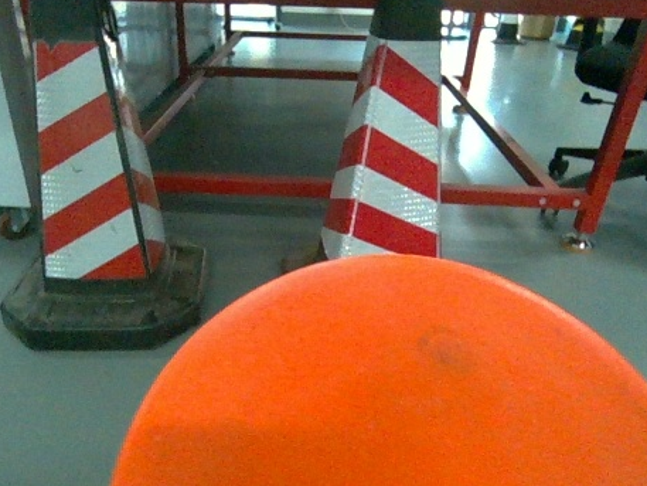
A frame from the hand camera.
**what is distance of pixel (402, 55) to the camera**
95.7 centimeters

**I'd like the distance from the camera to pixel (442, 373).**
7.4 centimeters

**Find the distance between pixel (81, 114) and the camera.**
91.6 centimeters

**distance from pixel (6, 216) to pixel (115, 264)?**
50.4 centimeters

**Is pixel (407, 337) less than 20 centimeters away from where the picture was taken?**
yes

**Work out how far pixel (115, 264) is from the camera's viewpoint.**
100.9 centimeters

